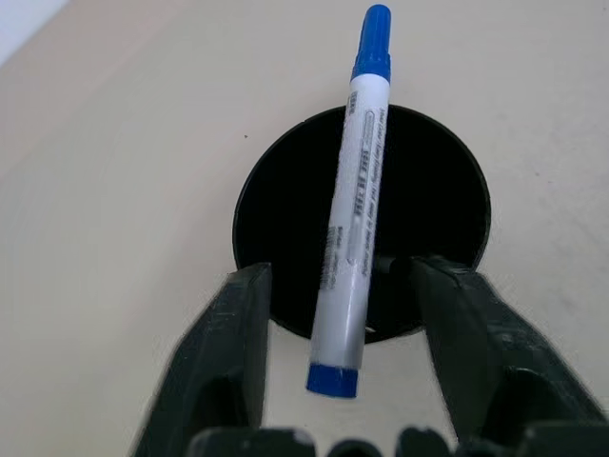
pixel (x=564, y=388) camera distance: 62 mm.
proximity winner pixel (x=487, y=40) vs pixel (x=516, y=197): Pixel (x=516, y=197).
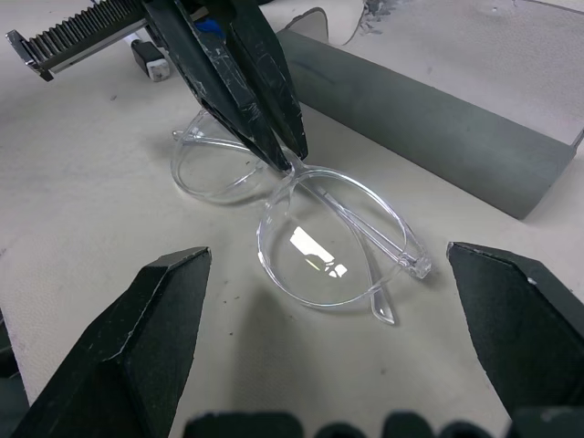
pixel (x=448, y=251) camera distance: 100 mm.
proximity winner pixel (x=557, y=332) vs pixel (x=346, y=209): Pixel (x=557, y=332).
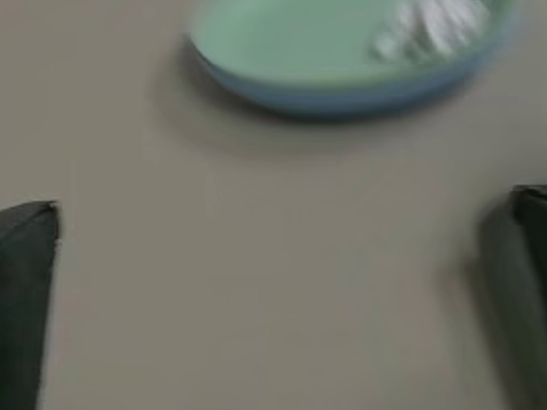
pixel (x=159, y=69) camera distance: 438 mm.
proximity winner pixel (x=246, y=19) vs pixel (x=425, y=382): Pixel (x=425, y=382).
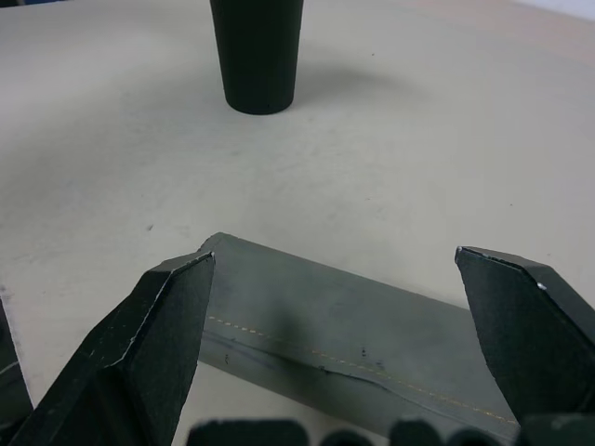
pixel (x=412, y=373) camera distance: 136 mm.
proximity winner pixel (x=391, y=376) vs pixel (x=529, y=369): Pixel (x=529, y=369).
